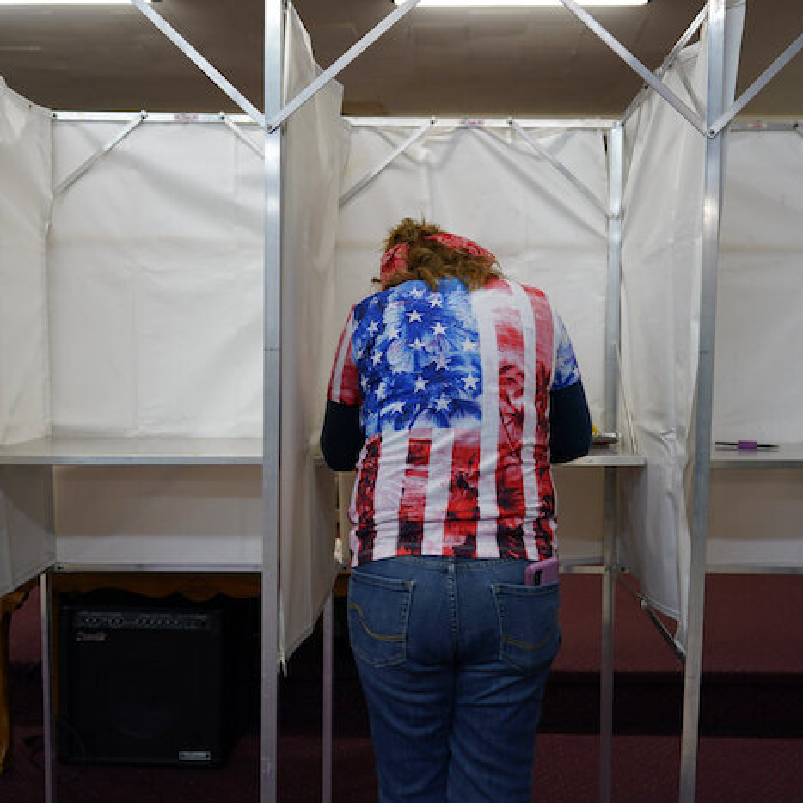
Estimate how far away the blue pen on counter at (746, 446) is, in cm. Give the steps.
Edge pixels: (714, 445), (779, 446)
Actual size: about 16.9 cm
Apparent size = sqrt((779 - 714)^2 + (446 - 445)^2) = 65 px
Focal length: about 820 px
Distance = focal length * actual size / apparent size = 820 * 16.9 / 65 = 213.2 cm
